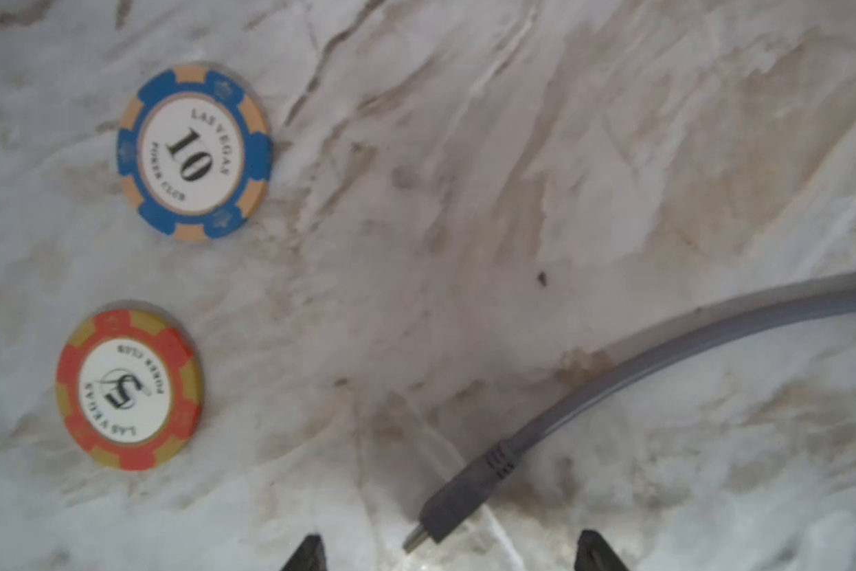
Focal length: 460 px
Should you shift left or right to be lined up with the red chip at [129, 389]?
Left, I think.
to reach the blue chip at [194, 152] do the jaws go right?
no
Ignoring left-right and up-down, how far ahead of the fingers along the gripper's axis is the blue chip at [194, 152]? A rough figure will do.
0.06 meters more.
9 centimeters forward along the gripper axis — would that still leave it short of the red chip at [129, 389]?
no
